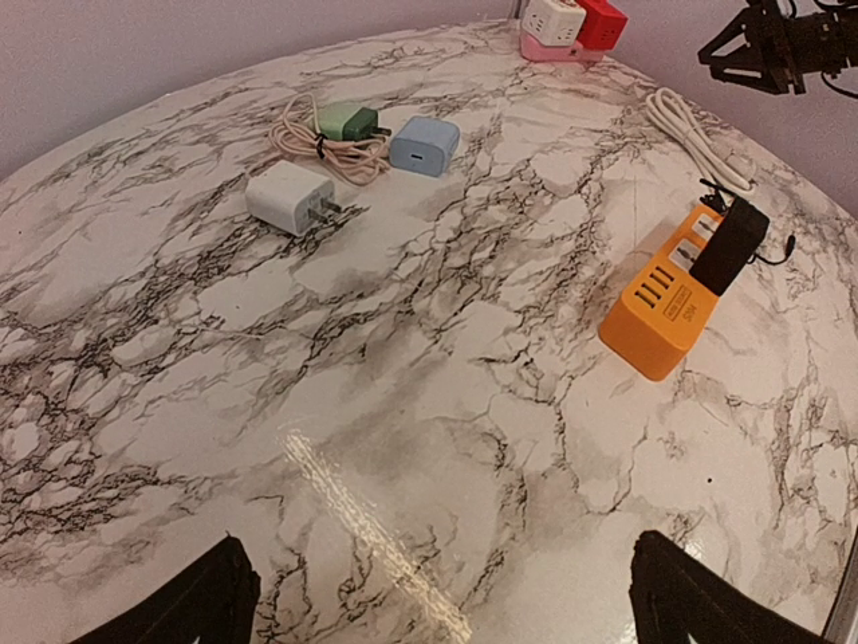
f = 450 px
**Does the adapter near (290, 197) sit left of your fingertips? Answer yes or no.**
yes

**Do the gripper's fingertips sit more than 10 cm away from the blue charger, measured in a straight line? Answer yes or no.**
yes

**Which vertical direction in the frame gets the orange power strip over to the adapter?**
up

